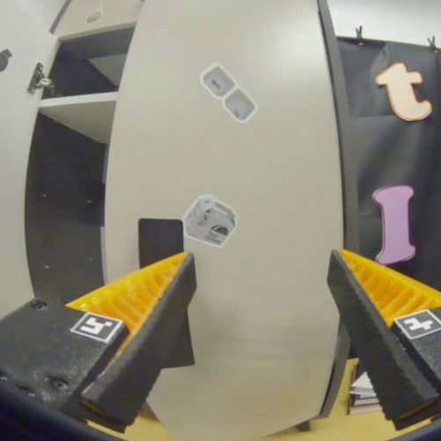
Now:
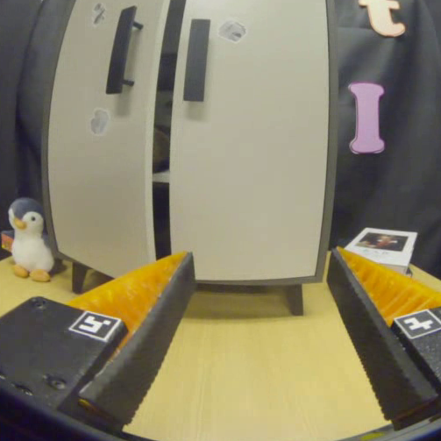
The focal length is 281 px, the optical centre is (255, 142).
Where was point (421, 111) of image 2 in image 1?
out of view
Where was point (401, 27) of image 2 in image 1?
[427, 106]
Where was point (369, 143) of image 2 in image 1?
[398, 252]
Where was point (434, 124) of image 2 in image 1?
out of view
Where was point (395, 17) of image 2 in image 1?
[419, 93]
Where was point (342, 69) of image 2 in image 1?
[363, 173]
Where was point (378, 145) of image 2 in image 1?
[408, 251]
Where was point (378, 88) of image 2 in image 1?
[406, 190]
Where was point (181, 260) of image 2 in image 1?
on the gripper
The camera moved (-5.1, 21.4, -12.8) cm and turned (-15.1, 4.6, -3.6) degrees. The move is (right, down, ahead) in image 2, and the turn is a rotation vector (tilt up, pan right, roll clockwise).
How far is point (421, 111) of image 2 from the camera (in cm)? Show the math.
Same point in image 1: out of view, so can't triangulate
Estimated depth ~ 103.3 cm
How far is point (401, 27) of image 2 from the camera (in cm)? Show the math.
Same point in image 1: (427, 106)
Lens distortion: too large to triangulate
Estimated depth ~ 103.9 cm
